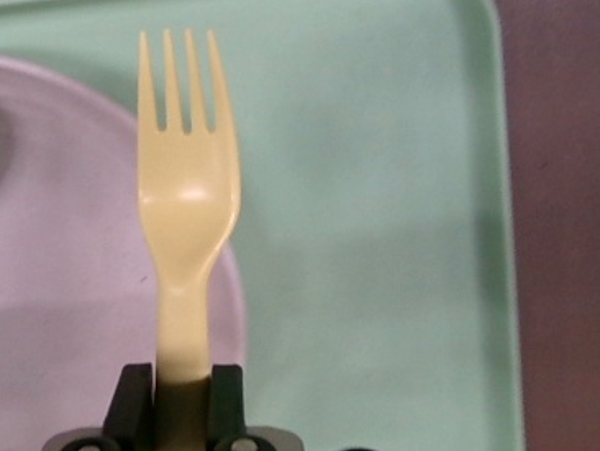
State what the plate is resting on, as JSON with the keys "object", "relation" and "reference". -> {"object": "plate", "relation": "on", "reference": "tray"}
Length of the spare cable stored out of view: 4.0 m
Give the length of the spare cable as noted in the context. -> 4.0 m
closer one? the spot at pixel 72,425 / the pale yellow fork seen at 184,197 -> pale yellow fork seen at 184,197
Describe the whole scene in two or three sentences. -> A black gripper holds a pale yellow fork upright in the view, with its tines pointing away from the gripper. Behind it are a pale purple plate and a light green tray. A strip of dark brownish-purple surface shows along the right side.
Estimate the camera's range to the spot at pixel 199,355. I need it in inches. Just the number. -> 5.9
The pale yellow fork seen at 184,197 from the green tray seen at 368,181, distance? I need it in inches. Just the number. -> 4.1
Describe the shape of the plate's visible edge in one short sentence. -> The plate's visible edge is a smooth, rounded curve.
